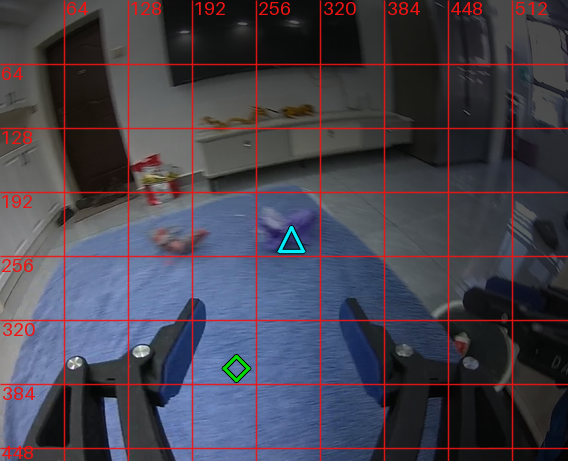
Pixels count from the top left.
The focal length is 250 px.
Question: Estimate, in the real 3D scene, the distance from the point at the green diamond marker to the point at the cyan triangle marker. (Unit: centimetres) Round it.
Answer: 19 cm

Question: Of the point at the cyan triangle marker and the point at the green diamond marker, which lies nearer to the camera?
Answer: The point at the green diamond marker

